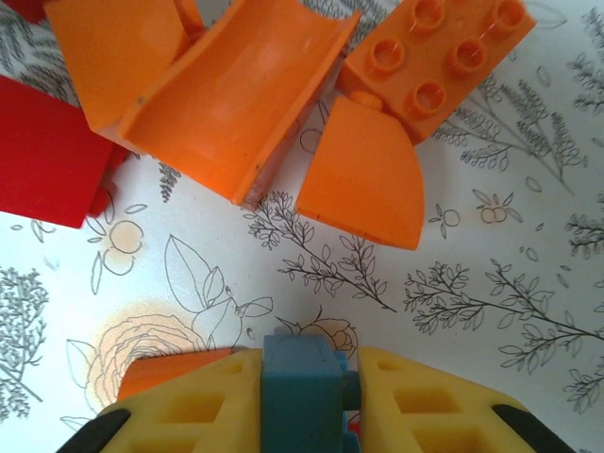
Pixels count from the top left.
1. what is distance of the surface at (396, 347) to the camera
Depth: 12 cm.
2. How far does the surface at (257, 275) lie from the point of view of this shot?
Maybe 12 cm.
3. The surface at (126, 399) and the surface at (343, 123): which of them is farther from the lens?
The surface at (343, 123).
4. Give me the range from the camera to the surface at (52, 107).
Its depth is about 9 cm.
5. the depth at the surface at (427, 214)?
The surface at (427, 214) sits about 12 cm away.
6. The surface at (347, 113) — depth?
9 cm or so.
